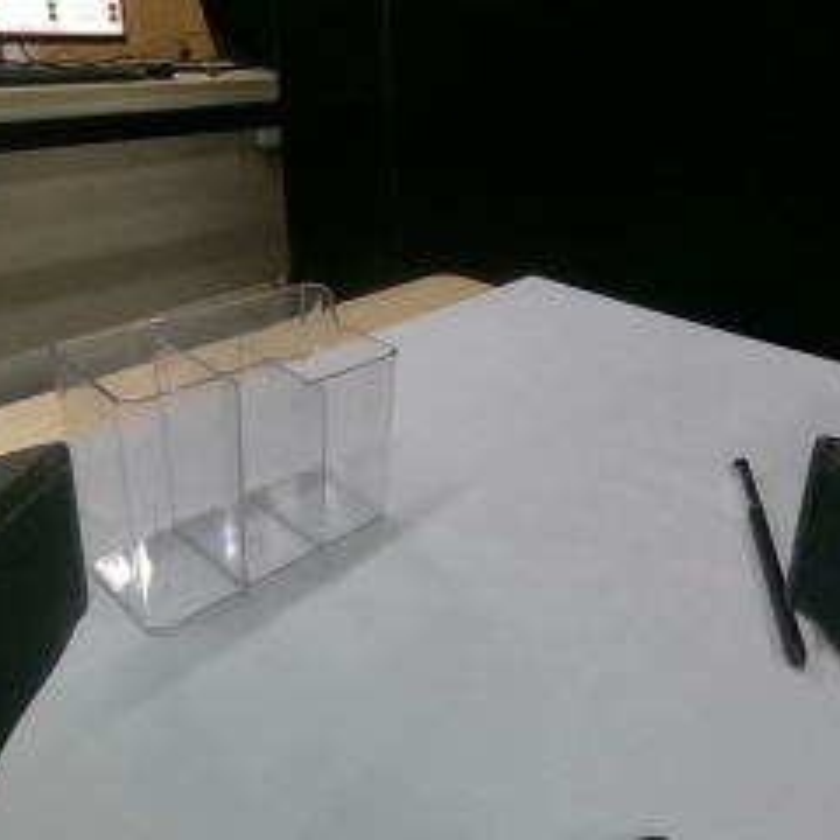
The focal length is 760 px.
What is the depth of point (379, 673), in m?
0.28
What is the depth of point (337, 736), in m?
0.25
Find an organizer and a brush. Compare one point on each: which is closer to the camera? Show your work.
Organizer: pixel (222, 449), depth ≈ 27.4 cm
Brush: pixel (768, 558), depth ≈ 33.8 cm
Depths: 27.4 < 33.8
Closer: organizer
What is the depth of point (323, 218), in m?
1.50
